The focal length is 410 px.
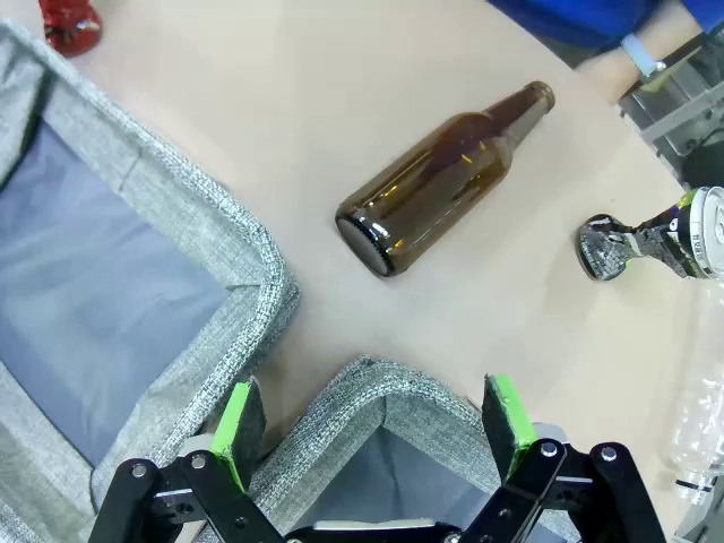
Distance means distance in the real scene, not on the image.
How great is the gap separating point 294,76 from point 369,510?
30.9 cm

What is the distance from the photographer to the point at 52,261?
22.9 centimetres

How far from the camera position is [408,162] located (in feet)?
0.773

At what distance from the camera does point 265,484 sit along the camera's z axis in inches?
6.30

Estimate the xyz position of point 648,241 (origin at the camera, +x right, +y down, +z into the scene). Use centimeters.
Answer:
(19.2, -2.7, 22.8)

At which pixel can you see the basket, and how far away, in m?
(339,396), 0.173 m

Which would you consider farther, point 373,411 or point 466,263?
point 466,263

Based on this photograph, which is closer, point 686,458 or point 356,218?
point 356,218

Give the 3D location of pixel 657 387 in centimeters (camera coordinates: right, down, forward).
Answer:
(26.6, 9.6, 29.4)

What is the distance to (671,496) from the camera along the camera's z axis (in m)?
0.285

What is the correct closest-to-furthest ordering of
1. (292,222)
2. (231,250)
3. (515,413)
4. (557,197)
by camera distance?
1. (515,413)
2. (231,250)
3. (292,222)
4. (557,197)

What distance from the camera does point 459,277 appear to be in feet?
0.910

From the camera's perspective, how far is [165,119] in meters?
0.261

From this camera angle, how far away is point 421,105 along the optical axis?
0.957ft

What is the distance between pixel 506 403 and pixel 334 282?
0.541ft

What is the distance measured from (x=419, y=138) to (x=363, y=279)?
0.372 feet

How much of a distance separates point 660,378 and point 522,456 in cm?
30.3

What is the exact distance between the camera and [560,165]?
0.999 feet
